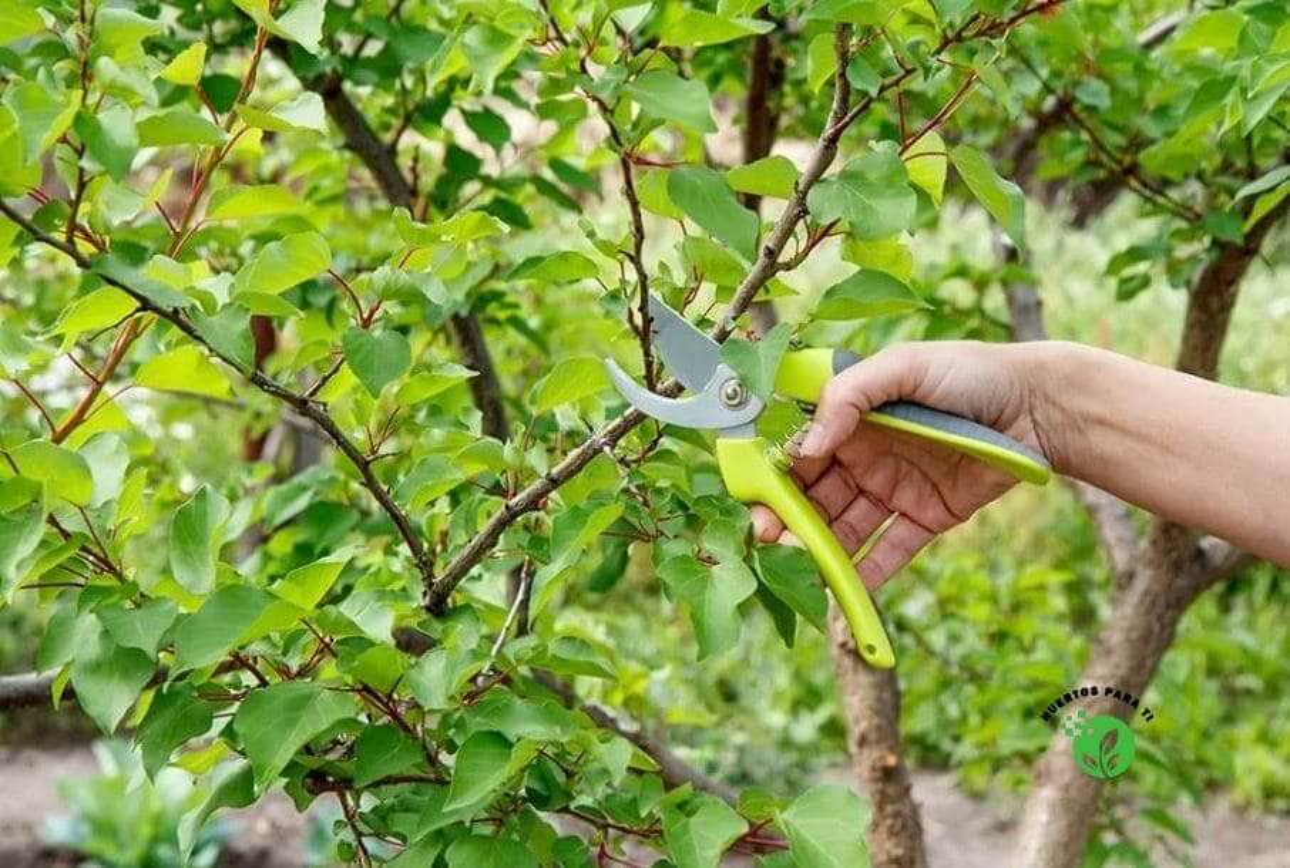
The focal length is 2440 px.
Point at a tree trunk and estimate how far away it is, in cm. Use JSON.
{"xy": [1144, 595], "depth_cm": 177.6}
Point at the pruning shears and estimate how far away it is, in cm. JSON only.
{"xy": [768, 467], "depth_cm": 117.5}
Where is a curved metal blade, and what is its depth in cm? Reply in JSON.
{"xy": [687, 407], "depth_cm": 114.2}
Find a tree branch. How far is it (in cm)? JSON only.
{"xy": [718, 335], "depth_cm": 111.6}
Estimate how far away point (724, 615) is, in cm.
106.0
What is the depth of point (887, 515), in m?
1.326
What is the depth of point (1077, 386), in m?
1.247
